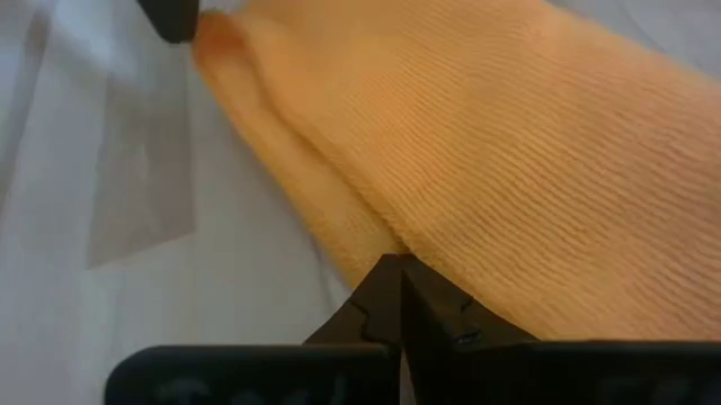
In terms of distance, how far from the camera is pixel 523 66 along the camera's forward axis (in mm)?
109

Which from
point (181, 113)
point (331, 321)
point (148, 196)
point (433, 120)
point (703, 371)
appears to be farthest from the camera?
point (181, 113)

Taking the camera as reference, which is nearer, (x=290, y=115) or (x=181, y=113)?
(x=290, y=115)

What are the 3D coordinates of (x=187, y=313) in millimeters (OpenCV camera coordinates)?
(-61, 38, 128)

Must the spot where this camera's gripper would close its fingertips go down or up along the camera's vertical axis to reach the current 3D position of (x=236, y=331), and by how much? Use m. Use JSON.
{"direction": "down", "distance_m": 0.024}

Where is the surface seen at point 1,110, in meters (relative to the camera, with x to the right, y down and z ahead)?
(-0.210, -0.055, 0.212)

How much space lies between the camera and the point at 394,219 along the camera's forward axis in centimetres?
10.9

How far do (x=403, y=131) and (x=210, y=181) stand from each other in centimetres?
8.7

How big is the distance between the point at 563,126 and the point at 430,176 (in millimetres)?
38

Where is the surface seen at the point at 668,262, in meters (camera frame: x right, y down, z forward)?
(0.070, 0.013, 0.083)

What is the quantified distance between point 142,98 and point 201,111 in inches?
1.65

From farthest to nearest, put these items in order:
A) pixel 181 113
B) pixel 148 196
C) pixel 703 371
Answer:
pixel 181 113
pixel 148 196
pixel 703 371

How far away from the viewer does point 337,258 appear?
0.383 feet

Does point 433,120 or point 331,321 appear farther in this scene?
point 433,120

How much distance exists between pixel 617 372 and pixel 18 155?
259 mm

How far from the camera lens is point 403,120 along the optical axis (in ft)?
0.393

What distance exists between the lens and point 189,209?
150 mm

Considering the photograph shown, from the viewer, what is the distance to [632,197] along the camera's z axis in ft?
0.291

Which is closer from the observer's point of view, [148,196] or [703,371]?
[703,371]

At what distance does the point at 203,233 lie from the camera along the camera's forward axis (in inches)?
5.62

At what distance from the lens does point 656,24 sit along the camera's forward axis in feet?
0.489

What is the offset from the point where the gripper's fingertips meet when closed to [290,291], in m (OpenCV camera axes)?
(-0.034, 0.011, 0.013)

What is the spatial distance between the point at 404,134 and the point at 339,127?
0.076ft

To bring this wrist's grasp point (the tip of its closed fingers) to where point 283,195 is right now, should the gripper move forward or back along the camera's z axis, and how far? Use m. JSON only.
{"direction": "forward", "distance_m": 0.031}

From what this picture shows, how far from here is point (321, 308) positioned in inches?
4.60

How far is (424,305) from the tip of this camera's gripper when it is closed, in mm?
34

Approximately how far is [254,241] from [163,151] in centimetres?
7.3
